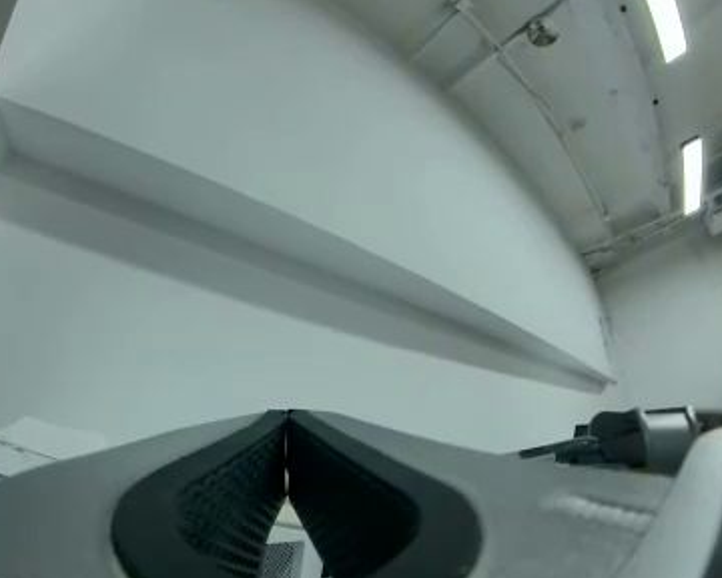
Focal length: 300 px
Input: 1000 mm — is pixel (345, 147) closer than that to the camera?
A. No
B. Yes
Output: B
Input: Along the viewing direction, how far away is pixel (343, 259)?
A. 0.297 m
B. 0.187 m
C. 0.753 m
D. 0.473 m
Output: C
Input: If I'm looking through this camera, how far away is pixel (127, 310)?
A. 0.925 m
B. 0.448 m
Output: B
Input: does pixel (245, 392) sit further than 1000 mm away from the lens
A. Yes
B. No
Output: B
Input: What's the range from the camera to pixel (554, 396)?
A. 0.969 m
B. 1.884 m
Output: B
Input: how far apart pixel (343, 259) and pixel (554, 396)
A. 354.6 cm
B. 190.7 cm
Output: B
